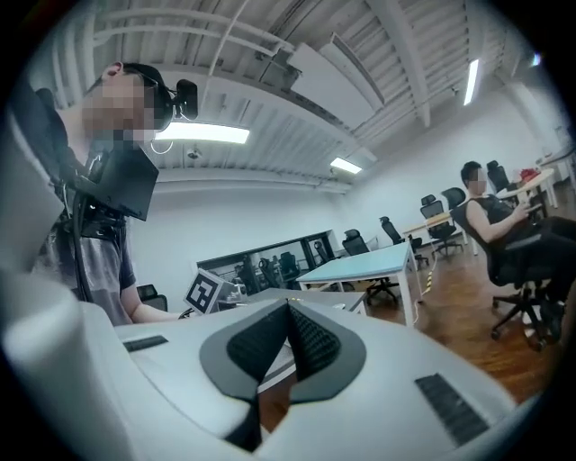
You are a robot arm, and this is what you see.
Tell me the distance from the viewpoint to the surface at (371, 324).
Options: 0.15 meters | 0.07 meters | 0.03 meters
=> 0.07 meters
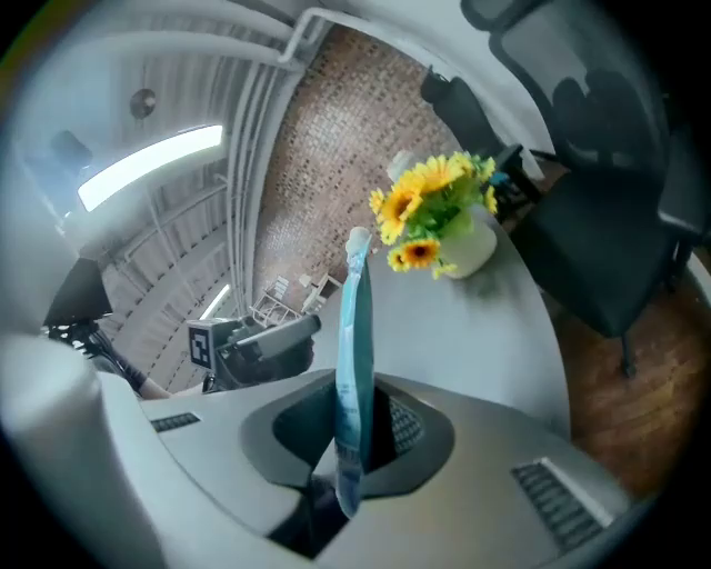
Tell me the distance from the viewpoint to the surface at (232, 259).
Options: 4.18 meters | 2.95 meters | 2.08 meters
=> 2.95 meters
